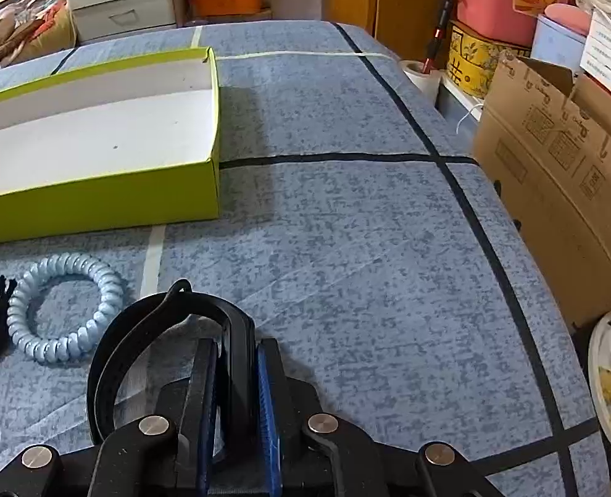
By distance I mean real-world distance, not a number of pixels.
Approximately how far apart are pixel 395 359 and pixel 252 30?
0.363m

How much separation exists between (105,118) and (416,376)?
0.249 metres

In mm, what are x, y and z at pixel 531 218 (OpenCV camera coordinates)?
(383, -51, 556)

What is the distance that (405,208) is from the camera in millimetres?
183

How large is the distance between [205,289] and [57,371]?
68mm

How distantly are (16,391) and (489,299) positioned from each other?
0.196 meters

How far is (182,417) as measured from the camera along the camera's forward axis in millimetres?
74

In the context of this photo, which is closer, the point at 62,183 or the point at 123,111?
the point at 62,183

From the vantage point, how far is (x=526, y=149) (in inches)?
21.19

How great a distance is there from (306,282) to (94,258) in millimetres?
90

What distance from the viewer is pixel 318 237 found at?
0.167m

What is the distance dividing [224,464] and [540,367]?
0.127 m

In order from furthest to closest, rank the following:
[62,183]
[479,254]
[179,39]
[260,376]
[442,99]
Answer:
1. [442,99]
2. [179,39]
3. [479,254]
4. [62,183]
5. [260,376]

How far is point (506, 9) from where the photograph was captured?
2.320 ft

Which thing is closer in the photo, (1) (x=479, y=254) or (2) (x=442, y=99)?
(1) (x=479, y=254)

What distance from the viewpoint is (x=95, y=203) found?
14.8cm

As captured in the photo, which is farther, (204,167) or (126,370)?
(204,167)

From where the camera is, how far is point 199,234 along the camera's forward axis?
16.5 centimetres

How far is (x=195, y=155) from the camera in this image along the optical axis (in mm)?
203

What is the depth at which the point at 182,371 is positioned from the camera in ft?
0.401

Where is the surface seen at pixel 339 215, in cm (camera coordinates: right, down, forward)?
(1.6, -1.5, 17.7)

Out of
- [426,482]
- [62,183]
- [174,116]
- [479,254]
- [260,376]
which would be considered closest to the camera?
[426,482]

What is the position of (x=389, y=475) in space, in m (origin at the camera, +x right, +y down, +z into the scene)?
(0.019, 0.045, 0.067)
